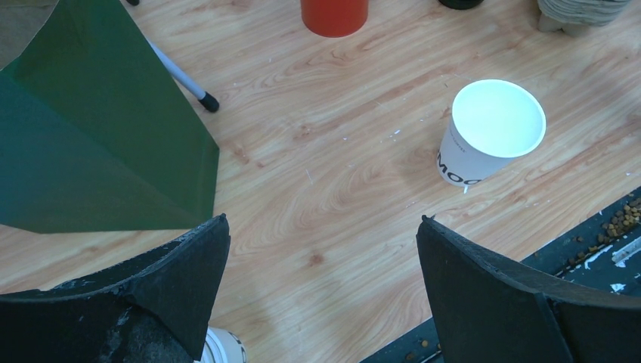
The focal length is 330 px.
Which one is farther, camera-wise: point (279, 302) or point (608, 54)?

point (608, 54)

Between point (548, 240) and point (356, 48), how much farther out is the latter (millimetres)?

115

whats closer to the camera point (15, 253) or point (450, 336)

point (450, 336)

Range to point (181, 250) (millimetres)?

99

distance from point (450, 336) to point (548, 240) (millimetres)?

343

